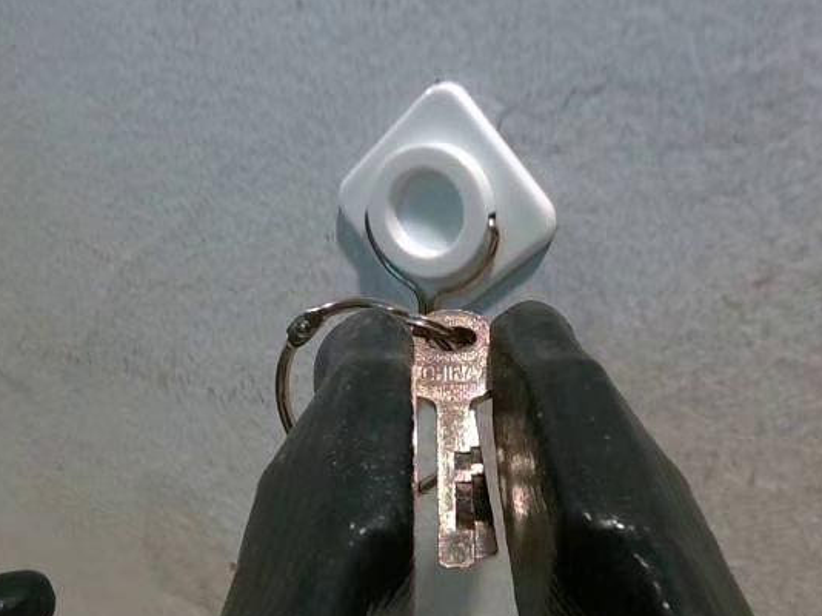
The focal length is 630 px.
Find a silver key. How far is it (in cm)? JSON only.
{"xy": [448, 378], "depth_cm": 11.2}
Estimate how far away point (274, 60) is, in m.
0.163
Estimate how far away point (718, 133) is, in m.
0.114
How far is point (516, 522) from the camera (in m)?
0.079
